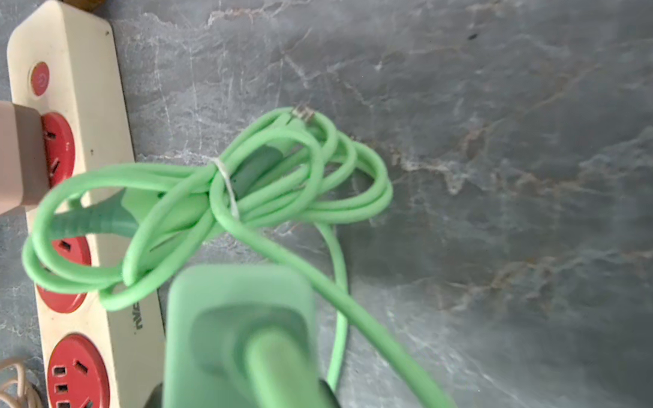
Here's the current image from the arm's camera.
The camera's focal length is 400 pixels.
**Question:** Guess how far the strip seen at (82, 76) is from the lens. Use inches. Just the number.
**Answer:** 6.1

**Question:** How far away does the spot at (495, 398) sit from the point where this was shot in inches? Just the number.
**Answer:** 5.1

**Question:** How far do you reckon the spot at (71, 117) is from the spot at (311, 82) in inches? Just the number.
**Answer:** 4.0

